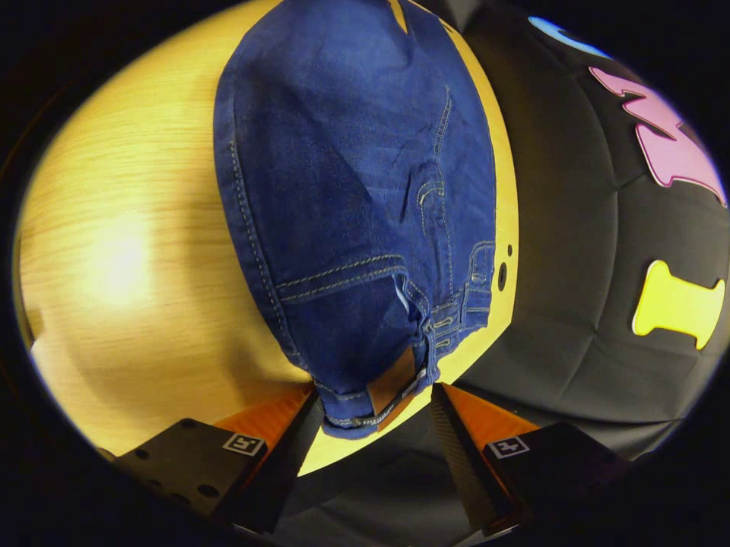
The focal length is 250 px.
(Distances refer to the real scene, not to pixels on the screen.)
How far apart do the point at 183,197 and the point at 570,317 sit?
0.613 metres

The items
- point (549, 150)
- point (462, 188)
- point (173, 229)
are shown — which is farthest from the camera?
point (549, 150)

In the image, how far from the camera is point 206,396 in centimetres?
8.8

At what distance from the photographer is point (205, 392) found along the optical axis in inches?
3.47

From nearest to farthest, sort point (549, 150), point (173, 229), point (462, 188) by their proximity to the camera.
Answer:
point (173, 229) → point (462, 188) → point (549, 150)

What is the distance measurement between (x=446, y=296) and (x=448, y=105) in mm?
207

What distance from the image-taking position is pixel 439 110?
6.42 inches

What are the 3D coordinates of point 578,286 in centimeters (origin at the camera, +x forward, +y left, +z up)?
(34.9, -42.9, -2.7)

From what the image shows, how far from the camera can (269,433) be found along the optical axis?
0.238 ft

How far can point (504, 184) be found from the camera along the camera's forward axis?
349 mm

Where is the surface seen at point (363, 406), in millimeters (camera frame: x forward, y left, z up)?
(118, 1, -85)

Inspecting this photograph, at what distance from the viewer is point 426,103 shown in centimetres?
15.4

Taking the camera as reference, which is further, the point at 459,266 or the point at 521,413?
the point at 521,413

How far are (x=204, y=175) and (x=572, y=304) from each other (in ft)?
1.937

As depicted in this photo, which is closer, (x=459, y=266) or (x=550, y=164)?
(x=459, y=266)

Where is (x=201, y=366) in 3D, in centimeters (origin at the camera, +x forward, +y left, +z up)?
(8.8, 7.8, -4.9)

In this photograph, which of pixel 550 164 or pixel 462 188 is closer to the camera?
pixel 462 188

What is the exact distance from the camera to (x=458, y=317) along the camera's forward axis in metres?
0.222

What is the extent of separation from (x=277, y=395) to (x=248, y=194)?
0.118 m

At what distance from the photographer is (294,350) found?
0.360ft

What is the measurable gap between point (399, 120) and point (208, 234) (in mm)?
153

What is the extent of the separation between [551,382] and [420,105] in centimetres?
67.5

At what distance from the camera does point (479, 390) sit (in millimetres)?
588
